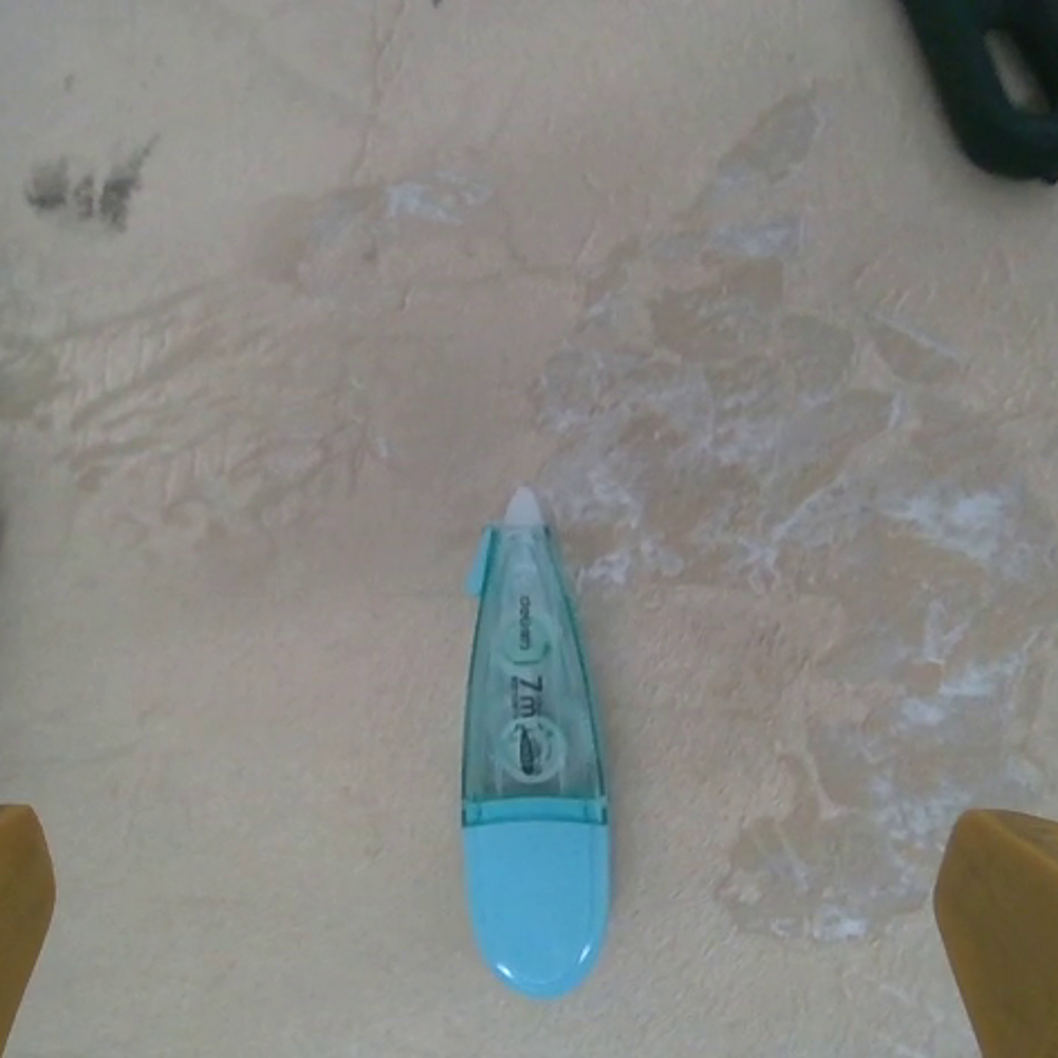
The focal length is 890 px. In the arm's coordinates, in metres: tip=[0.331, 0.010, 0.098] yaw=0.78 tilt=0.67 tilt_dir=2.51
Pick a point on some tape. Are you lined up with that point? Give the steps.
Tape: pixel (534, 752)
Spot straight below the gripper: (543, 791)
Gap right in the image ≈ -0.001 m
Gap up in the image ≈ 0.007 m
Image right, in the arm's axes = (cos(yaw), sin(yaw)) = (cos(0.78), sin(0.78)) = (0.711, 0.703)
Image up, in the arm's axes = (-sin(yaw), cos(yaw)) = (-0.703, 0.711)
Move = gap right × image right + gap up × image up = -0.001 × (0.711, 0.703) + 0.007 × (-0.703, 0.711) = (-0.006, 0.004) m
New position = tip + move = (0.331, 0.010) + (-0.006, 0.004) = (0.325, 0.014) m
Distance to move = √((-0.006)² + 0.004²) = 0.007 m
Lined up (within 0.02 m)? 0.007 < 0.02, so yes
